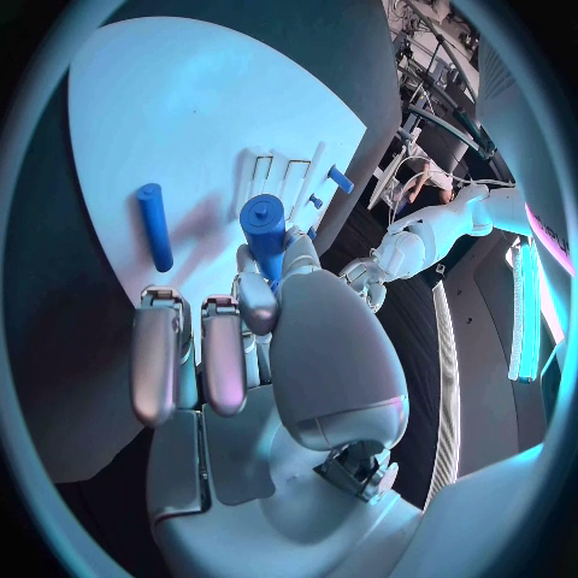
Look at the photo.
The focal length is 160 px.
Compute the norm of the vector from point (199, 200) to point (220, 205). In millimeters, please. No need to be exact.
around 22 mm
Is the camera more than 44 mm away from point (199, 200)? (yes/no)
yes
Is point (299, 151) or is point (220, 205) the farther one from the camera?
point (299, 151)
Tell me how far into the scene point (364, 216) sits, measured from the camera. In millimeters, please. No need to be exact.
around 1912 mm
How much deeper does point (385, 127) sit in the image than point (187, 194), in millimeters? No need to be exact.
around 212 mm
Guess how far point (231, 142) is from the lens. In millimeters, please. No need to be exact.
around 92 mm
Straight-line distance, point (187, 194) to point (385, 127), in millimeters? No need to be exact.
around 503 mm
